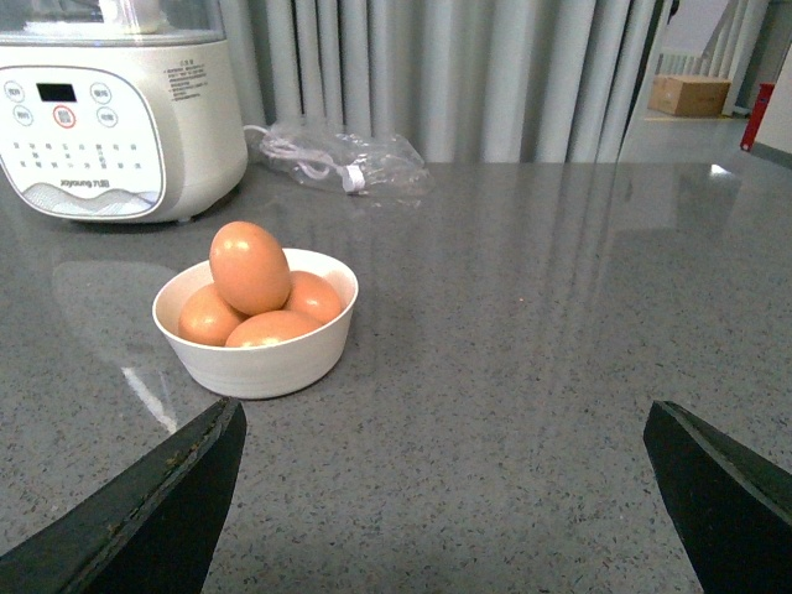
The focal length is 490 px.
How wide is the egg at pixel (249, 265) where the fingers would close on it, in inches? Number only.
1.6
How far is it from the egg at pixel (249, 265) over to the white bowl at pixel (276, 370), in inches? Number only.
2.3
